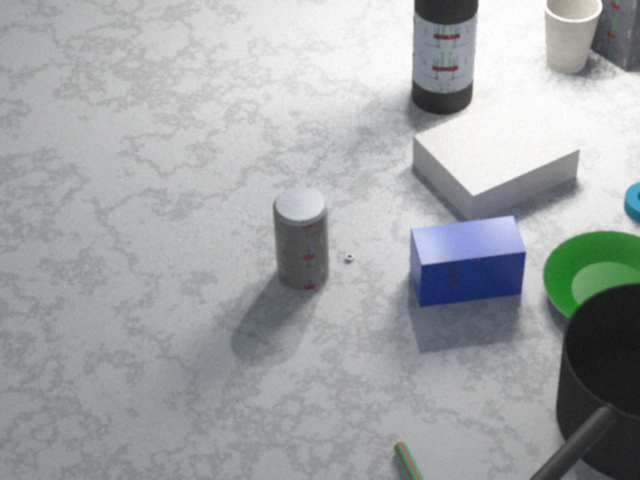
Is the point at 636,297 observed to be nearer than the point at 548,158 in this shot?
Yes

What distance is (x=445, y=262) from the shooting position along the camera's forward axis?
165.9 cm

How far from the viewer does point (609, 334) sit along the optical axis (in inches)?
63.87

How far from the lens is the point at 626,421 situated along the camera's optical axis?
1.45m

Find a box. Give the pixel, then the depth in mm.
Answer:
(467, 261), 1663 mm

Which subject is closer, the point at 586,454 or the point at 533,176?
the point at 586,454

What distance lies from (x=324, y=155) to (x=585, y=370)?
0.49 meters

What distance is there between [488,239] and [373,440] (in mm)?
291

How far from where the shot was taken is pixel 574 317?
1545 millimetres

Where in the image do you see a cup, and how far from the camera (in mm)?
[569,32], 1964 mm

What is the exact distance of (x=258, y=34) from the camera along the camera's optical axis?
2.11 meters

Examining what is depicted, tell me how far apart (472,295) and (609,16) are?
0.54 meters

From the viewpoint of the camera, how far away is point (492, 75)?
2028 millimetres

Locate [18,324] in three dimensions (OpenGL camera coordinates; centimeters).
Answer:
(-36.9, -10.3, -170.6)

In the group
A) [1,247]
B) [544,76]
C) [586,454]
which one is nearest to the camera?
[586,454]

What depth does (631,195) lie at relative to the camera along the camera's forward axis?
5.952 ft

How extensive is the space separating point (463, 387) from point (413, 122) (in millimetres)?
478

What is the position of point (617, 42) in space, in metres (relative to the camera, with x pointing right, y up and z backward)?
(0.428, 0.284, -2.010)

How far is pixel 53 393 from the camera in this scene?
5.342 feet
